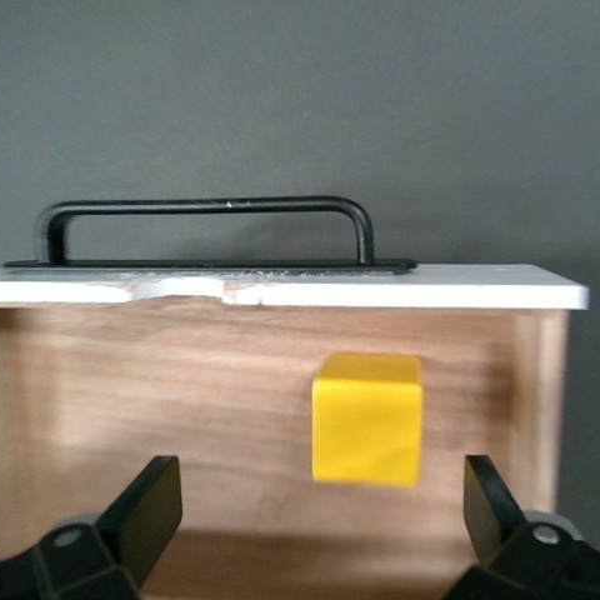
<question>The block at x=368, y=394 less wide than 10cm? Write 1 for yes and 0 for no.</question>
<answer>1</answer>
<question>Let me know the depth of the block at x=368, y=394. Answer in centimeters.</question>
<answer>20.1cm</answer>
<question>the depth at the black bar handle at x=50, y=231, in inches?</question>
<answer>8.8in</answer>
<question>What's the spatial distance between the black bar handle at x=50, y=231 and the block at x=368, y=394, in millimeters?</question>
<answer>164mm</answer>
